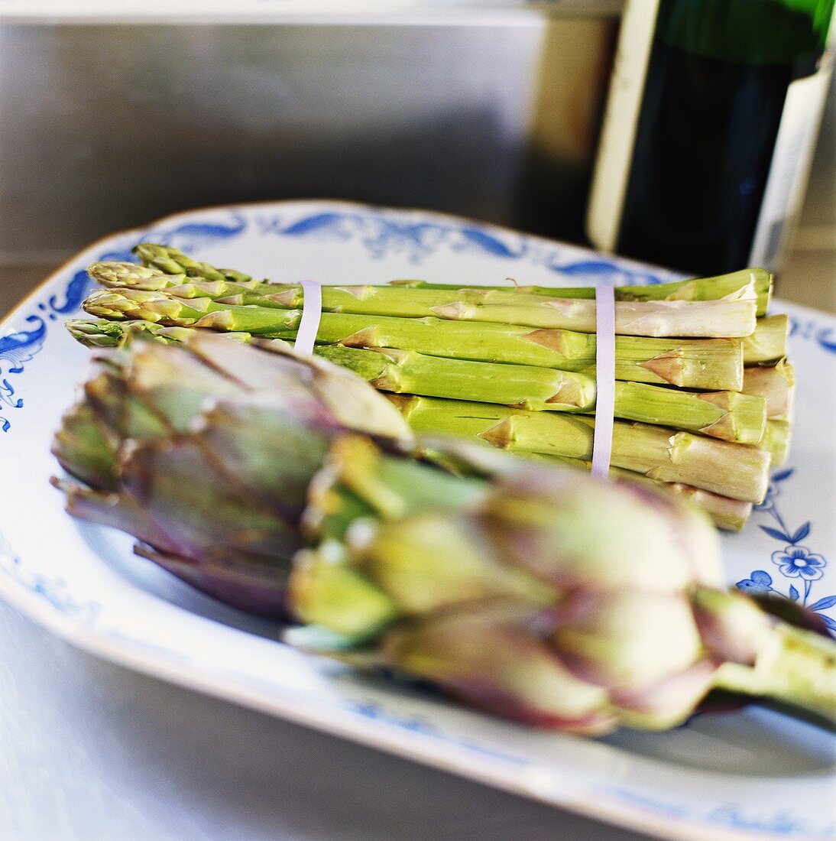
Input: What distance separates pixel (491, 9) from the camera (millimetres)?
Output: 539 millimetres
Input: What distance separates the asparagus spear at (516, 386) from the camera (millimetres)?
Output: 415 millimetres
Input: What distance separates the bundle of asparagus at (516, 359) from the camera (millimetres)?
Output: 418 millimetres
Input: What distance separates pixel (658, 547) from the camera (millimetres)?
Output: 334 millimetres
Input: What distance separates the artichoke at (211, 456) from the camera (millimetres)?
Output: 353 millimetres
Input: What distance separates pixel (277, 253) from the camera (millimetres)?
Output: 523 millimetres
